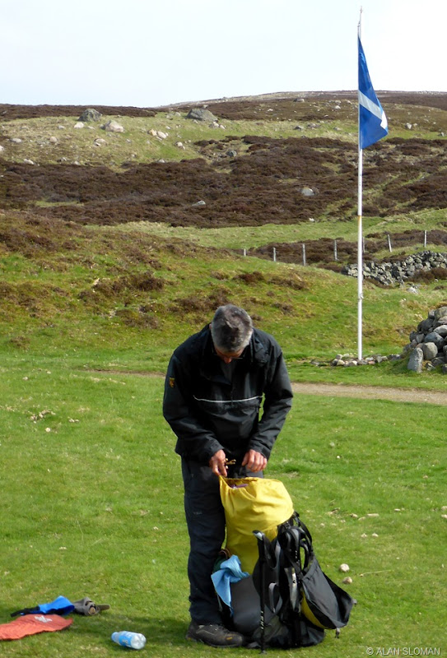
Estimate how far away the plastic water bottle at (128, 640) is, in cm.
578.9
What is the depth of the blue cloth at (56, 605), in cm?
662.5
